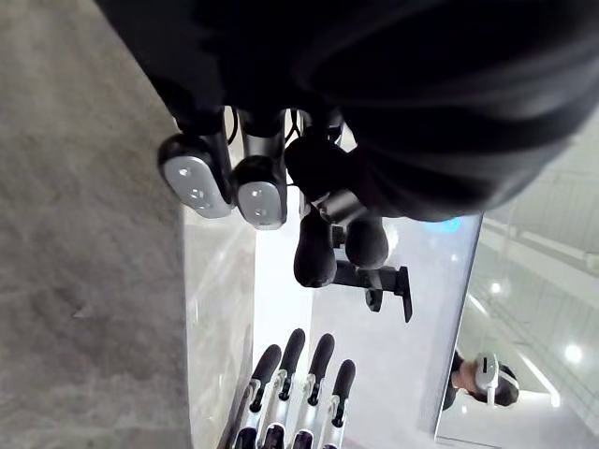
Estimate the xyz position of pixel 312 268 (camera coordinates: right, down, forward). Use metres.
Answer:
(0.002, 0.013, 0.107)

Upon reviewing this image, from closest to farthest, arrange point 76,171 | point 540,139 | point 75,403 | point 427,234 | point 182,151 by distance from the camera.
1. point 540,139
2. point 182,151
3. point 76,171
4. point 75,403
5. point 427,234

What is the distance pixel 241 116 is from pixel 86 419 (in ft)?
0.50

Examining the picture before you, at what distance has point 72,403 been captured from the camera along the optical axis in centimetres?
12.8

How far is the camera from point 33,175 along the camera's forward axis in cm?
10.2

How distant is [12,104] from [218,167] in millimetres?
81

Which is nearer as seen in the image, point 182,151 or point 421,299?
point 182,151

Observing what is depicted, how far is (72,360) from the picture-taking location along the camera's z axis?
122 mm

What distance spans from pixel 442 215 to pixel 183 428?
0.436 ft

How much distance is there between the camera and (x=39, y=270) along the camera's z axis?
0.369 ft

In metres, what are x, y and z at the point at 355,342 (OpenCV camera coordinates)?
(0.105, 0.234, 0.616)

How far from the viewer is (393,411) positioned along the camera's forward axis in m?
0.64

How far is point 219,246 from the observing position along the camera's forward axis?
0.13m

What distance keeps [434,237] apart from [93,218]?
542 mm

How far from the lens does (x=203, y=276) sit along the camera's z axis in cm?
11.7

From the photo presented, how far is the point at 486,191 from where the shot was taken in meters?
0.06

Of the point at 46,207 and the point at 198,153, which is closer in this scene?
the point at 198,153

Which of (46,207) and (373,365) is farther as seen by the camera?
(373,365)

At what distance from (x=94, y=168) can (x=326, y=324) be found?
57.3 cm

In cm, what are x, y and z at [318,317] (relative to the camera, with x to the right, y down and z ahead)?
(2.5, 18.0, 61.5)

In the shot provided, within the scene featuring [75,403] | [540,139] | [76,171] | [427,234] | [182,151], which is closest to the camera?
[540,139]

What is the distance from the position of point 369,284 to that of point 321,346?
0.28 m

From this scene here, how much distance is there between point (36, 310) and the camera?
11.8 centimetres
